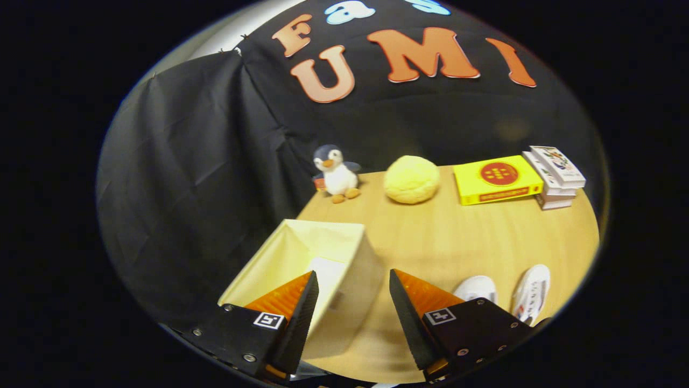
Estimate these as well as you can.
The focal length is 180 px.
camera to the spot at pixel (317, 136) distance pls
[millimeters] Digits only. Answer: 828
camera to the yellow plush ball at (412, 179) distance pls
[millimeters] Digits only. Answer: 438
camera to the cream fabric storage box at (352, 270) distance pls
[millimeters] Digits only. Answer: 217
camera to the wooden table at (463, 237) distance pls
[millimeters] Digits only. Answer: 335
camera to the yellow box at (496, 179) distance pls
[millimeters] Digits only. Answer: 361
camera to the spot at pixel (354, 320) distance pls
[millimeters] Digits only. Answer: 232
